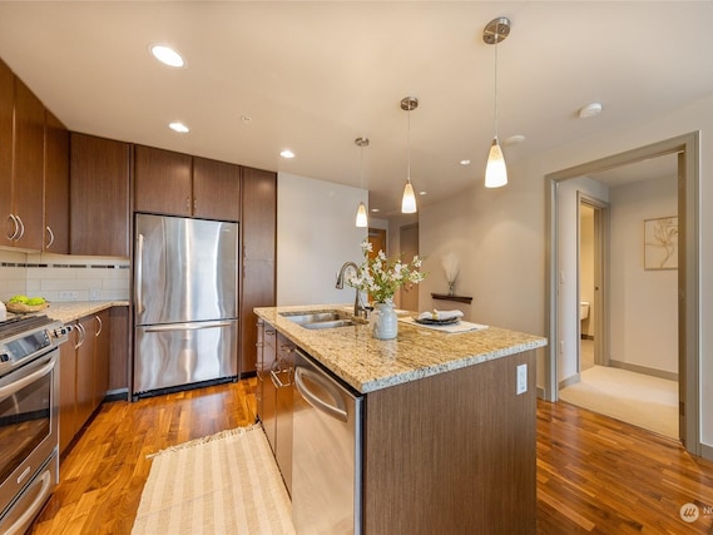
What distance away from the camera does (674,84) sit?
169cm

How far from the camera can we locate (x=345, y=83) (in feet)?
5.88

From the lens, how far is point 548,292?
2.68m

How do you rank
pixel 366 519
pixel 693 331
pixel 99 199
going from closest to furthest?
pixel 366 519 → pixel 693 331 → pixel 99 199

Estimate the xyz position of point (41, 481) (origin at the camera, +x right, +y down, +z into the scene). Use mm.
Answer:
(-1575, 1080, 1556)

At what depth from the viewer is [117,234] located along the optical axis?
282 cm

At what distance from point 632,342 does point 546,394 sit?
174 centimetres

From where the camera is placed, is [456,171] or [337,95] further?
[456,171]

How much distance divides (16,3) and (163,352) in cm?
259

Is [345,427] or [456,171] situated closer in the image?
[345,427]

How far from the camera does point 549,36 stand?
1.37 metres

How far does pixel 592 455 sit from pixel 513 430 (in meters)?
1.25

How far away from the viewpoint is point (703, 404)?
1.78m

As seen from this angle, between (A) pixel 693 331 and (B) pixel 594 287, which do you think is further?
(B) pixel 594 287

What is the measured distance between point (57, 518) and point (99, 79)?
2.43m

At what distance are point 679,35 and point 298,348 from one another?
7.94 feet

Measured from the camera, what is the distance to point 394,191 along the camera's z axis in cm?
415

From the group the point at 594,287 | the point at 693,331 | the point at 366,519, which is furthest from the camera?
the point at 594,287

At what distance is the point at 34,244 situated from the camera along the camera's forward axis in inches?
85.2

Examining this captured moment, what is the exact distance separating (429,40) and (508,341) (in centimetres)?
152

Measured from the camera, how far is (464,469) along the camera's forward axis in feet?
3.48

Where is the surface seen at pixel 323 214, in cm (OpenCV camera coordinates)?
(-41, -69, 385)

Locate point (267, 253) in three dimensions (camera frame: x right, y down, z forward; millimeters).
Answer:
(-1040, -164, 3516)
